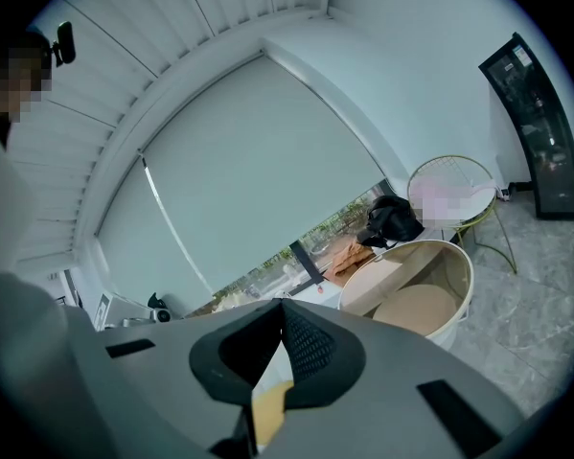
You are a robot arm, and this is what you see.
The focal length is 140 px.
(1) Using depth, how far is the spot at pixel (341,102) from the spot at pixel (182,110) (centimeters)? Answer in a sentence.
Solution: Measured point to point, the spot at pixel (341,102) and the spot at pixel (182,110) are 156 cm apart.
(2) Find the distance between the spot at pixel (182,110) and the camera. Measure in centimeters. Answer in a sentence.
Solution: The distance from the camera to the spot at pixel (182,110) comes out to 105 cm.
(3) Judging from the image, how far is the spot at pixel (215,206) from the spot at pixel (195,149) (centimeters)? Answer in a sentence.
Solution: Measured point to point, the spot at pixel (215,206) and the spot at pixel (195,149) are 60 cm apart.
(4) What distance is the spot at pixel (210,288) from the camera at (centimeters)? Answer in a sentence.
Solution: In this image, the depth of the spot at pixel (210,288) is roughly 114 cm.
(5) Answer this for the image: the spot at pixel (195,149) closer to the camera than the spot at pixel (341,102)? Return a boolean.
Solution: false
(6) How far away from the viewer does the spot at pixel (289,230) sit (centimeters)? Tell me briefly.
Solution: The spot at pixel (289,230) sits 106 cm from the camera.
(7) Are the camera and the spot at pixel (294,117) more than 200 cm apart? Return a boolean.
Solution: false
(8) Where along the depth axis is the spot at pixel (215,206), counting from the camera (centimeters)? Answer in a sentence.
Solution: The photo places the spot at pixel (215,206) at a depth of 109 cm.
